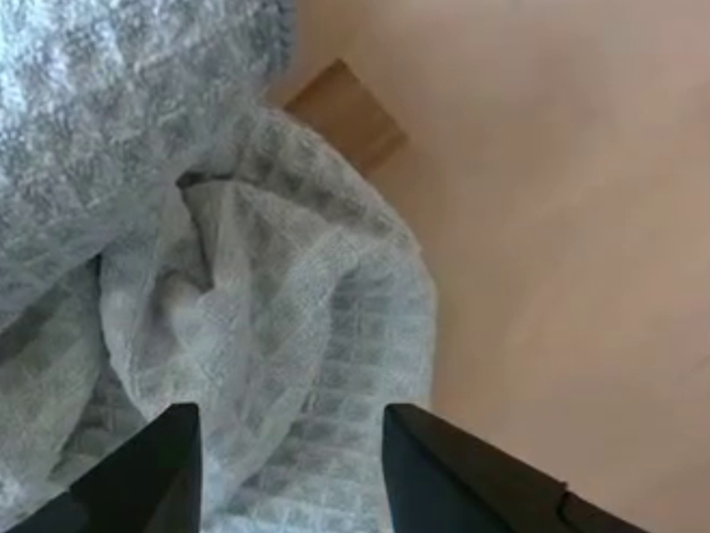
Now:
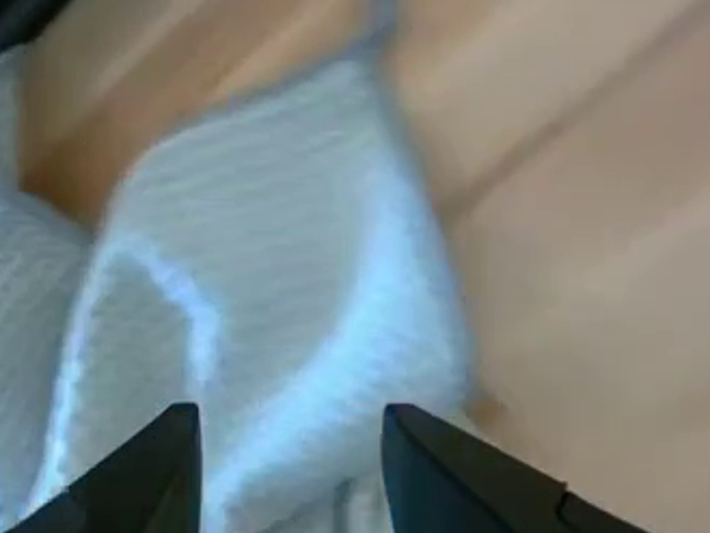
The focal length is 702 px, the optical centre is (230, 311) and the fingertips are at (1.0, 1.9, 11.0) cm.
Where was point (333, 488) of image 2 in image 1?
[74, 276]
